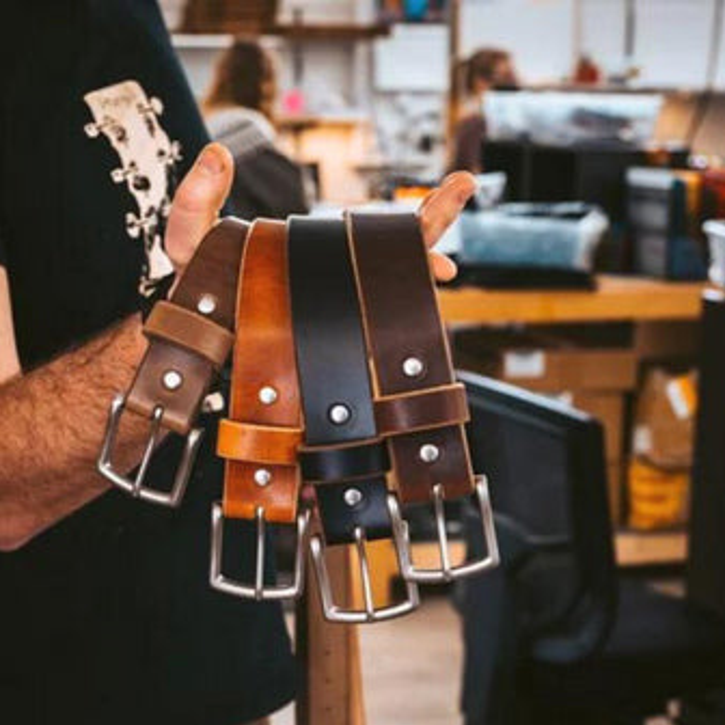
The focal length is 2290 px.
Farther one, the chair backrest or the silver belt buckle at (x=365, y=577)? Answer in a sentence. It would be the chair backrest.
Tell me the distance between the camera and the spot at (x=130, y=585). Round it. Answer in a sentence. The depth is 1.6 m.
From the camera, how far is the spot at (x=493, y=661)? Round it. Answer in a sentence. The camera is 3.0 m from the spot at (x=493, y=661).
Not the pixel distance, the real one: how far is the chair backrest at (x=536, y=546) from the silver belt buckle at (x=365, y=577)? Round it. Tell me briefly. Looks like 1.6 m.
